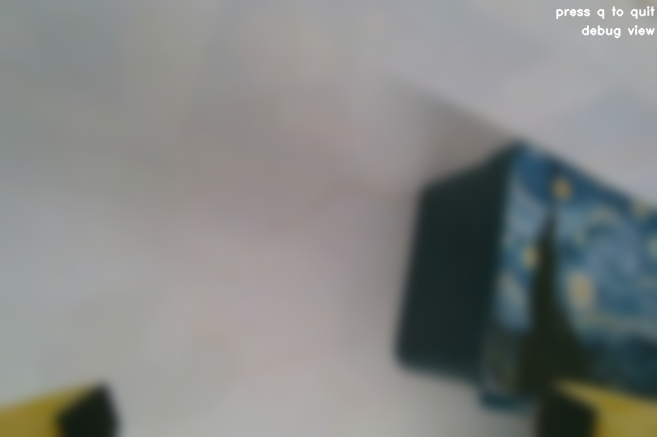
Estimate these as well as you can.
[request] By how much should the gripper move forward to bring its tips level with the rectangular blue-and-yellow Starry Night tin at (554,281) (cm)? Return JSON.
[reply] {"value_cm": 11.8}
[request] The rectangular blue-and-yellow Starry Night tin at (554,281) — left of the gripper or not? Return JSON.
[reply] {"value": false}
